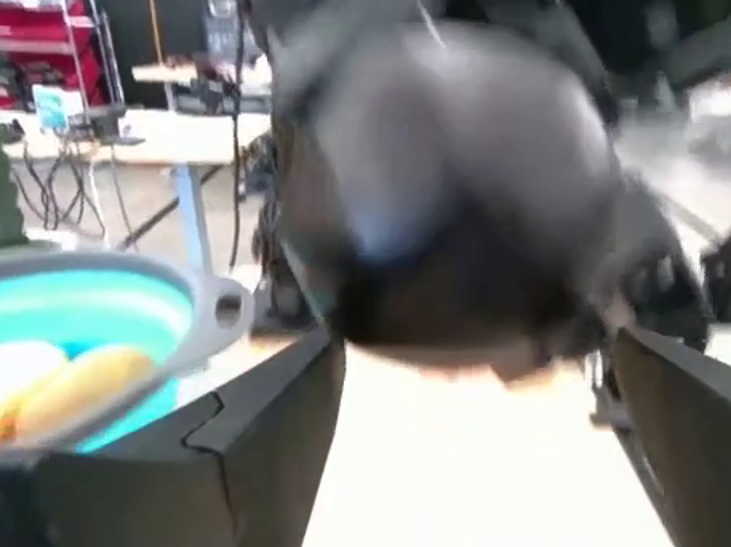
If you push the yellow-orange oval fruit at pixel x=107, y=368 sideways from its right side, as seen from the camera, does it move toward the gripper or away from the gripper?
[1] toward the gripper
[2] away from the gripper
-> [2] away from the gripper
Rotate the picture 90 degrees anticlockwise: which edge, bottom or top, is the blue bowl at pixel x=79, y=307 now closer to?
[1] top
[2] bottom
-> [2] bottom
